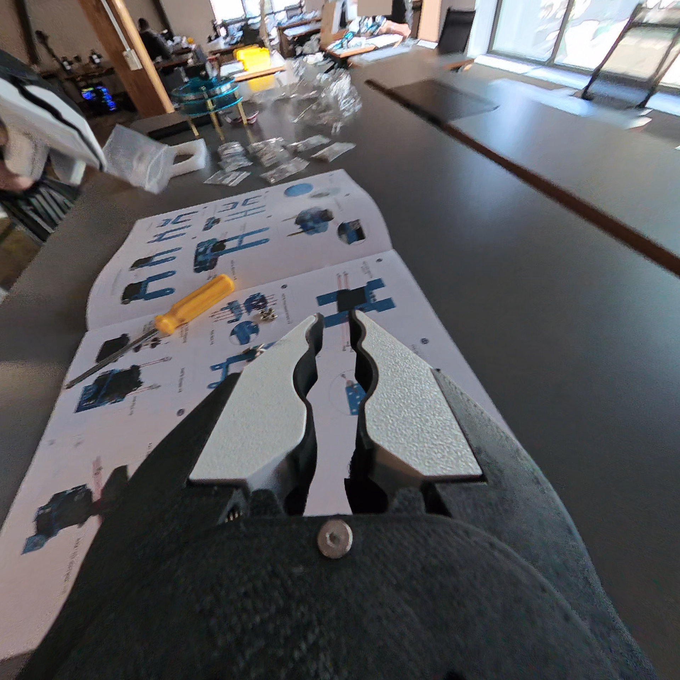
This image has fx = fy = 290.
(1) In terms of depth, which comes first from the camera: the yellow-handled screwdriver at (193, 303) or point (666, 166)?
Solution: The yellow-handled screwdriver at (193, 303).
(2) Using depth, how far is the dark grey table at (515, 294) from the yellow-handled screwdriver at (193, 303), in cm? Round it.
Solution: 26 centimetres.
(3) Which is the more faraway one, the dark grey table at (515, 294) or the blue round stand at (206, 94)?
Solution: The blue round stand.
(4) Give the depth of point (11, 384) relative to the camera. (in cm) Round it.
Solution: 23 centimetres.
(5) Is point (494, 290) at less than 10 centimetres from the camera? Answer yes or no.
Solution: No.
